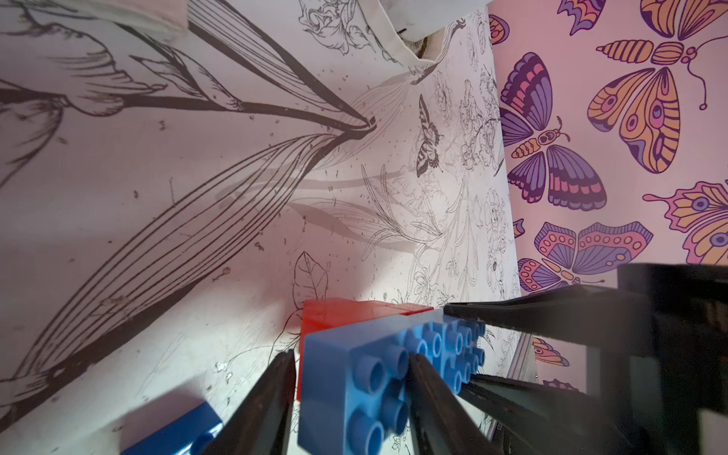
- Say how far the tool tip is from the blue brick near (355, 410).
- 2.2cm
